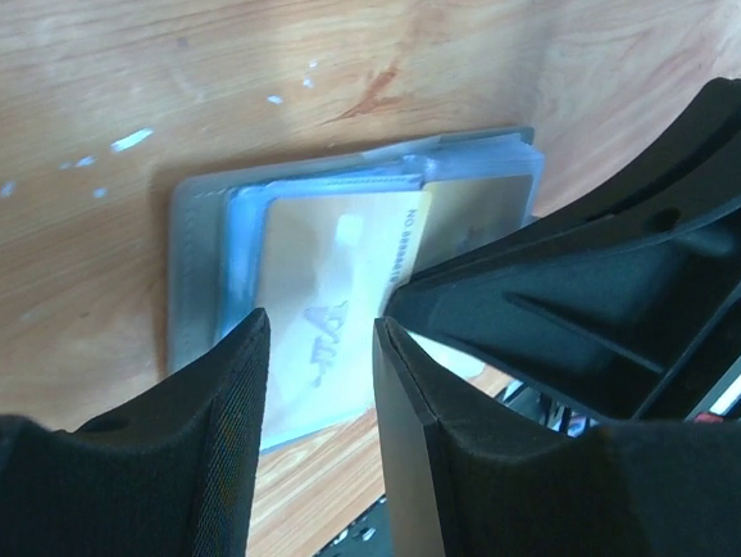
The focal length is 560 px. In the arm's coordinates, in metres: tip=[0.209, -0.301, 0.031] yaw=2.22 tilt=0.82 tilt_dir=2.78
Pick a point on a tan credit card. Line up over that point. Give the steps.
Tan credit card: at (342, 239)
Spot straight below the gripper: (294, 306)
Gap right in the image ~ 0.015 m
Gap up in the image ~ 0.017 m
Image right, in the arm's axes = (cos(yaw), sin(yaw)) = (cos(2.22), sin(2.22)) = (-0.605, 0.797)
Image up, in the arm's axes = (-sin(yaw), cos(yaw)) = (-0.797, -0.605)
Move = gap right * image right + gap up * image up = 0.015 * (-0.605, 0.797) + 0.017 * (-0.797, -0.605) = (-0.023, 0.002) m
Target = tip + move = (0.209, -0.301) + (-0.023, 0.002) = (0.186, -0.299) m
Distance to move = sqrt((-0.023)**2 + 0.002**2) = 0.023 m
Lined up before the move (within 0.02 m)? 0.023 >= 0.02, so no
